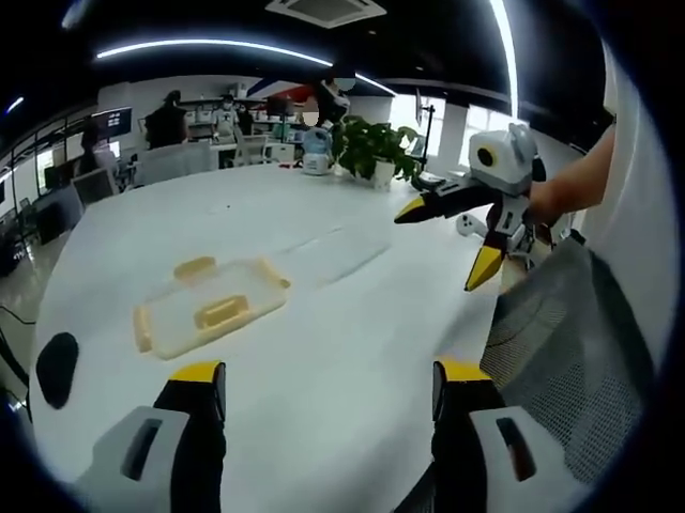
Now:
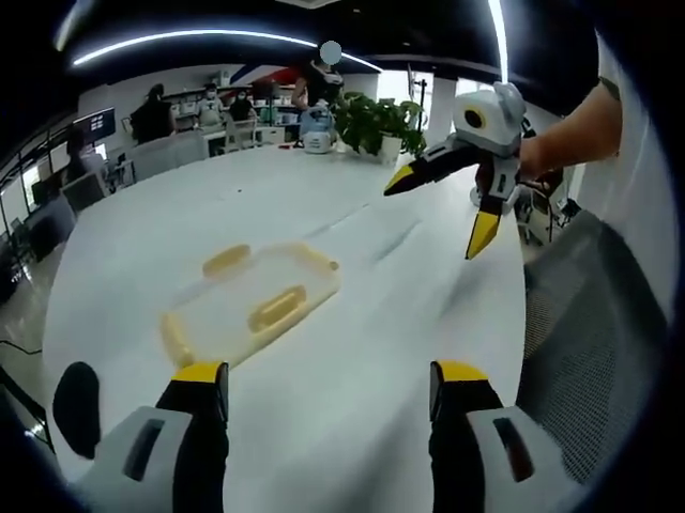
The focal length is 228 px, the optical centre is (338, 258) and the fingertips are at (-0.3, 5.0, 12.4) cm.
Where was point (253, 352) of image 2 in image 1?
[197, 345]
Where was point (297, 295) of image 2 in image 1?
[237, 303]
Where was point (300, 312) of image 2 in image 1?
[243, 318]
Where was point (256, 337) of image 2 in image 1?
[201, 333]
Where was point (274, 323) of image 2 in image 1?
[217, 324]
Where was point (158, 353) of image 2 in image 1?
[129, 335]
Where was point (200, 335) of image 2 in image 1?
[161, 326]
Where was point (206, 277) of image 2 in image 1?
[176, 279]
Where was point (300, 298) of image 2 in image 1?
[241, 306]
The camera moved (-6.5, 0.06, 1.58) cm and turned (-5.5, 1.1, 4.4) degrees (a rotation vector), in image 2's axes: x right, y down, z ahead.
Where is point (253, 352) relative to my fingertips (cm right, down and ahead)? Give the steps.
Match in image 1: (197, 345)
Lens distortion: too large to triangulate
Depth ≈ 17.4 cm
Right of the camera ≈ -7.3 cm
Down from the camera ≈ 8.1 cm
From the fingertips = (right, down, depth) − fingertips = (-7.3, 8.1, 17.4) − (-0.3, 5.0, 12.4) = (-7.0, 3.1, 5.0) cm
Between the fingers? no
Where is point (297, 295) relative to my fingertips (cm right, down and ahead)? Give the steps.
Match in image 1: (237, 303)
Lens distortion: too large to triangulate
Depth ≈ 19.6 cm
Right of the camera = (x − centre x) × depth ÷ focal length = (297 − 338) × 19.6 ÷ 228 = -3.5 cm
Down from the camera = (y − centre y) × depth ÷ focal length = (295 − 258) × 19.6 ÷ 228 = 3.2 cm
From the fingertips = (right, down, depth) − fingertips = (-3.5, 3.2, 19.6) − (-0.3, 5.0, 12.4) = (-3.2, -1.8, 7.2) cm
Between the fingers? no
